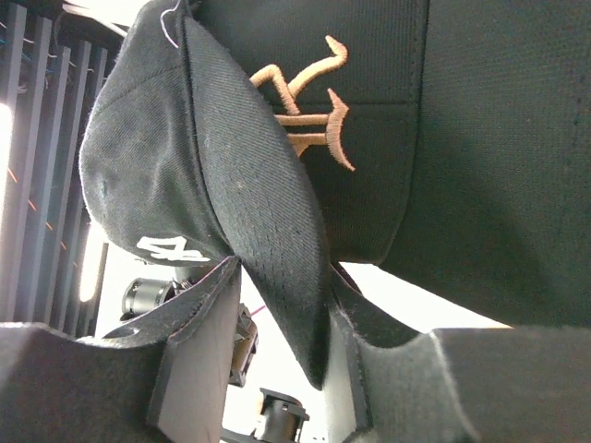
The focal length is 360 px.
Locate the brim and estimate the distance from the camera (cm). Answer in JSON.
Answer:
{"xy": [268, 221], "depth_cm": 11.6}

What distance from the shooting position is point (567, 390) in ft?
0.101

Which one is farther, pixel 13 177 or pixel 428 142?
pixel 13 177

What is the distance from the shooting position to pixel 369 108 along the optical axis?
0.390 feet

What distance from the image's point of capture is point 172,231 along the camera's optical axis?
155 millimetres

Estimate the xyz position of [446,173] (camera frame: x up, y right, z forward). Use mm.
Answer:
(15, 50, 117)

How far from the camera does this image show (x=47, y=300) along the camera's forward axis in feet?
7.661

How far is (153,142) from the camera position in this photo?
0.136 m

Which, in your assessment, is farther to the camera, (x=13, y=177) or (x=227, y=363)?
(x=13, y=177)

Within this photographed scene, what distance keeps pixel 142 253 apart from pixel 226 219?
2.78 inches

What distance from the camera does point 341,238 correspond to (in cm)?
15.8

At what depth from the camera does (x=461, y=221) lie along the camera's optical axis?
0.124m

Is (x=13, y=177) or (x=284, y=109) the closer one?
(x=284, y=109)

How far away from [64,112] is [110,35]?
58.7 centimetres

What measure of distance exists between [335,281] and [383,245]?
5.0 cm

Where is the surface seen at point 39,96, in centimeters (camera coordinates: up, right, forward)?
(65.9, -136.1, 190.7)

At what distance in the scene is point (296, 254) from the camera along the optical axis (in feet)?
0.369

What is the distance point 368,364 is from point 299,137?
0.096 m
